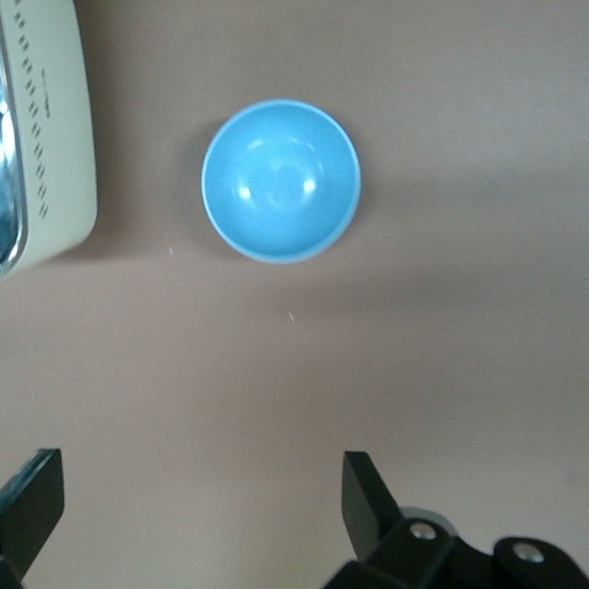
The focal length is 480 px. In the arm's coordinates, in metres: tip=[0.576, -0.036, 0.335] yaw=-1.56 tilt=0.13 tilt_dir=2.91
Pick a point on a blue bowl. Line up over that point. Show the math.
Blue bowl: pixel (281, 177)
Where the gripper would land: (232, 290)
Offset right in the image ≈ 0.049 m
Offset up in the image ≈ 0.110 m
Image right, in the arm's axes = (cos(yaw), sin(yaw)) = (cos(-1.56), sin(-1.56)) = (0.011, -1.000)
Image up, in the arm's axes = (-sin(yaw), cos(yaw)) = (1.000, 0.011)
Move = offset right · image right + offset up · image up = 0.049 · (0.011, -1.000) + 0.110 · (1.000, 0.011) = (0.111, -0.048) m
Goal = tip + move = (0.576, -0.036) + (0.111, -0.048) = (0.687, -0.084) m
Distance to move = √(0.111² + (-0.048)²) = 0.121 m
Lined up already (within 0.02 m)? 0.121 ≥ 0.02, so no
